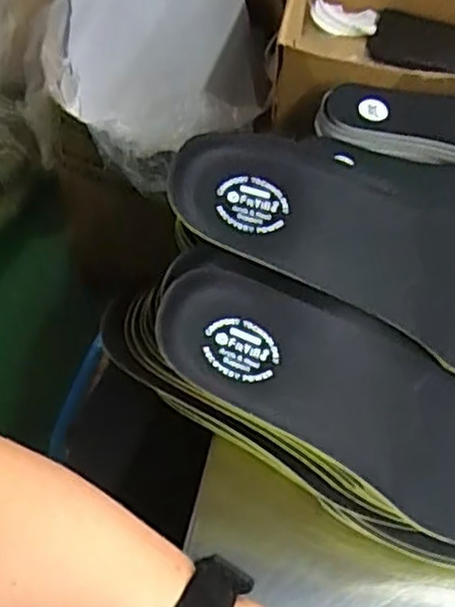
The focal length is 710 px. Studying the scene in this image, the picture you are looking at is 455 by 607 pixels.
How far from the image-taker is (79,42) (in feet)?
4.372

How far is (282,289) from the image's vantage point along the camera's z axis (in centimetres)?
40.5

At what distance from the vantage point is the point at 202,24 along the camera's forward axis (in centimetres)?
137.5

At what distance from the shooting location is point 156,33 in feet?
4.484

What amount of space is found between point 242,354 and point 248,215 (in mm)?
86

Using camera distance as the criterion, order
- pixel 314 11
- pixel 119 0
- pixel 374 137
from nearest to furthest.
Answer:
pixel 374 137, pixel 314 11, pixel 119 0

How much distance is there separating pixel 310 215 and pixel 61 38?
975 mm

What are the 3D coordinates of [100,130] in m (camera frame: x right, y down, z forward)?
(-0.184, -0.249, 1.036)

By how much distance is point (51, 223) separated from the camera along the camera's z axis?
1.400 metres

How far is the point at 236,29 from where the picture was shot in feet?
4.308

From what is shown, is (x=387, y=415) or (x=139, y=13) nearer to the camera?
(x=387, y=415)

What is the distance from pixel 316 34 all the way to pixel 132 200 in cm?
48.1

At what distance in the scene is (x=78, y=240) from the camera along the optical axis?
51.63 inches

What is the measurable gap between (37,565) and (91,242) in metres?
1.056

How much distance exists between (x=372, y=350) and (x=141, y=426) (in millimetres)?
421

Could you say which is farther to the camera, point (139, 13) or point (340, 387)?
point (139, 13)

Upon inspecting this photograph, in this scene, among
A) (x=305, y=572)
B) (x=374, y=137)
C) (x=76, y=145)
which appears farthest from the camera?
(x=76, y=145)

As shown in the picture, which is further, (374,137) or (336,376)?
(374,137)

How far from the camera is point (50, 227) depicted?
1.397 meters

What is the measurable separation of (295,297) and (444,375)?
105 millimetres

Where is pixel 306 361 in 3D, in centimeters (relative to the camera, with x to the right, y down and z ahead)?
(4.4, 3.3, 39.4)

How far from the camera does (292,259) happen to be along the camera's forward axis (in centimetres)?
41.2

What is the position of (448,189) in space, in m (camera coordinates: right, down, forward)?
(0.156, -0.080, 0.505)
